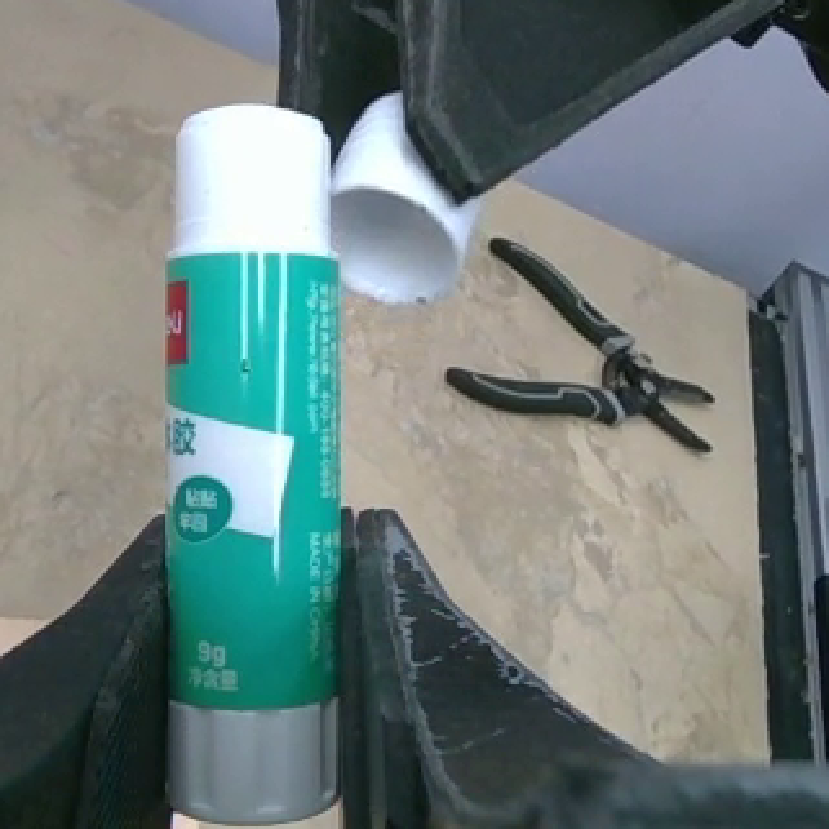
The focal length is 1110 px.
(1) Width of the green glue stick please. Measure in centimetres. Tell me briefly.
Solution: About 1.8 cm.
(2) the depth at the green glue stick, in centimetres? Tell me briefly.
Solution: Somewhere near 11.4 cm.
